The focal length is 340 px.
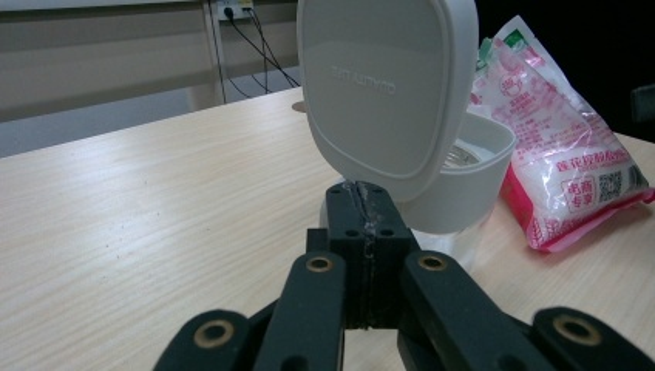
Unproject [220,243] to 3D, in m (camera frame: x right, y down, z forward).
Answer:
(-0.081, 0.043, 0.252)

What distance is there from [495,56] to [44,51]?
1.65m

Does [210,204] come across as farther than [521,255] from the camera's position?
Yes

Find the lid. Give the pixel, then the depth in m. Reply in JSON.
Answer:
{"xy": [382, 85], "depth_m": 0.119}

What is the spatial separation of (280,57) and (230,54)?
0.867 feet

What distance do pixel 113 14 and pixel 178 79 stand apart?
343mm

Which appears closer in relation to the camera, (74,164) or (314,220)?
(314,220)

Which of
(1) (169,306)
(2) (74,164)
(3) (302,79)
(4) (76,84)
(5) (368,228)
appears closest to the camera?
(5) (368,228)

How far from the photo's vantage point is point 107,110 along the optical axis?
1.89 metres

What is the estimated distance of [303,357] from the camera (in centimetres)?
4.8

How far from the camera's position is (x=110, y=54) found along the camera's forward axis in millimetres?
1403

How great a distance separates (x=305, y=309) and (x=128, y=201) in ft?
0.96

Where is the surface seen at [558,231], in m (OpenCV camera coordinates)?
(0.169, 0.033, 0.243)

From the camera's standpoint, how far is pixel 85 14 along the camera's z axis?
129.9cm

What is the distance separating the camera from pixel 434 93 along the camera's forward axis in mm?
104

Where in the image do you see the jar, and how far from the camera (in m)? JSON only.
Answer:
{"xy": [470, 181], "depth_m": 0.147}

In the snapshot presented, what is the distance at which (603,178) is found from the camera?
244 millimetres

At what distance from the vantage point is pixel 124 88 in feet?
4.89

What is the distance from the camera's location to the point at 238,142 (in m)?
0.39
